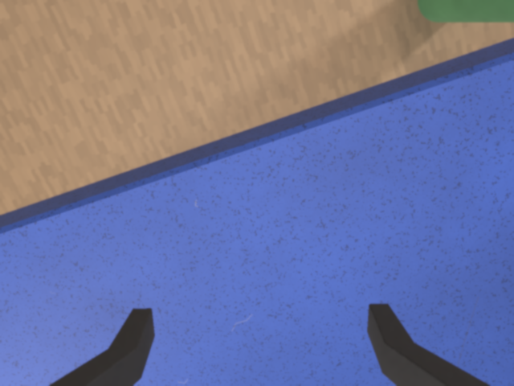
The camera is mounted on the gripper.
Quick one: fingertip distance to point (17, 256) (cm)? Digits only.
11.5

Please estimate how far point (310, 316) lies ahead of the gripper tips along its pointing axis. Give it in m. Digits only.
0.055

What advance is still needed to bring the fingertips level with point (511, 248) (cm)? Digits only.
5.3

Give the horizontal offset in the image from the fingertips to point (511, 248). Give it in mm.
right: 99

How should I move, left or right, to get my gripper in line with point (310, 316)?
right

